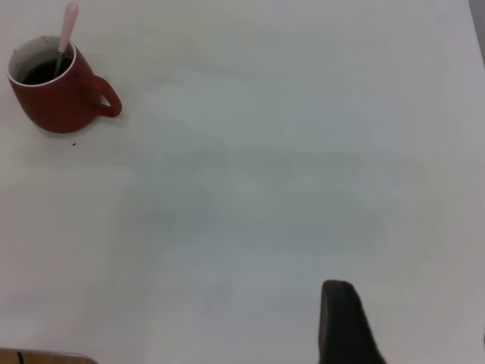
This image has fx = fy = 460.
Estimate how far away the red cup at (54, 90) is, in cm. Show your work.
Actual size: about 9.3 cm
Edges: (25, 111), (88, 67)
Size in pixels = sqrt((88 - 25)^2 + (111 - 67)^2) = 77 px
Depth = focal length * actual size / size in pixels = 460 * 9.3 / 77 = 55.6 cm
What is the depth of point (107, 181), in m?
0.545
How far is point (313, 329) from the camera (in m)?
0.458
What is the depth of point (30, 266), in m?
0.495
